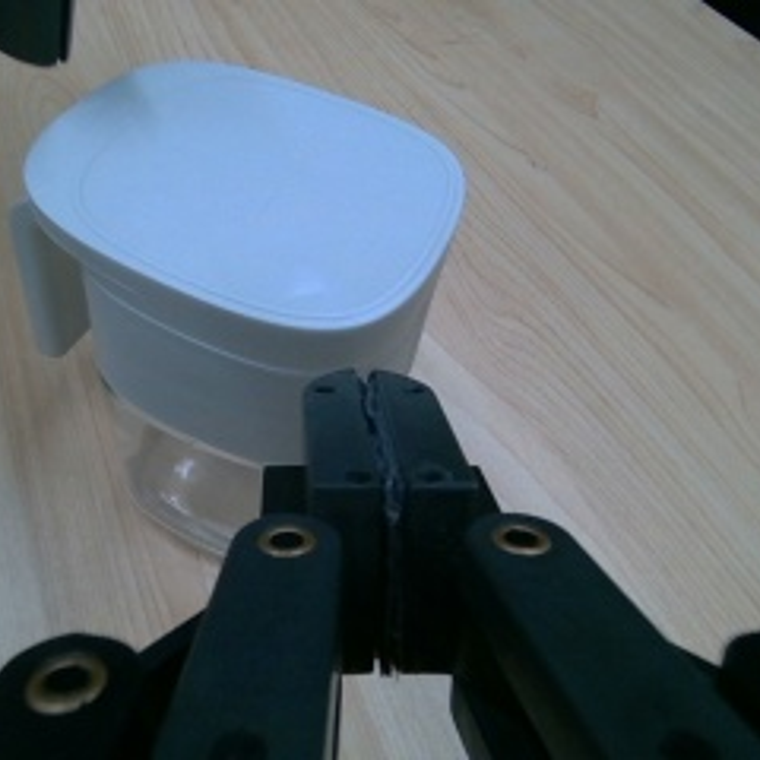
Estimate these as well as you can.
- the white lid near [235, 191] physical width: 3.4 inches
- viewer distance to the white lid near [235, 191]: 5.5 inches
